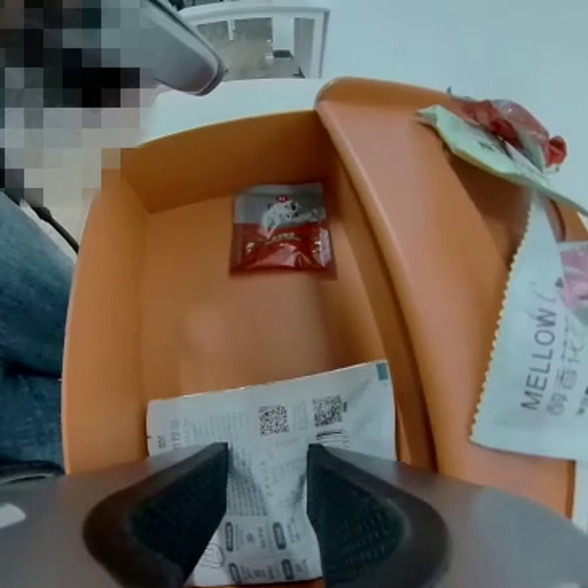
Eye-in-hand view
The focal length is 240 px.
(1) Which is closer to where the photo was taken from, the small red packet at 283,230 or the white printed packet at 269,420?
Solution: white printed packet
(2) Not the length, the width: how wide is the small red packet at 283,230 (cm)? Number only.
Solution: 5.8
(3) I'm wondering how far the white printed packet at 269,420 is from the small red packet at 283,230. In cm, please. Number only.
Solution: 10.8
